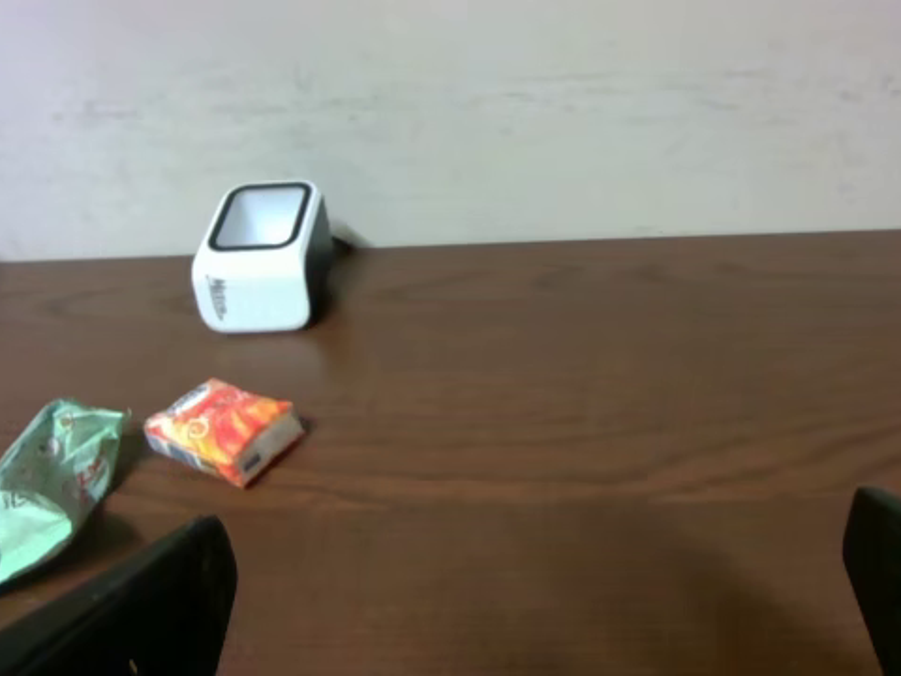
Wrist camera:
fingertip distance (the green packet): 0.31 meters
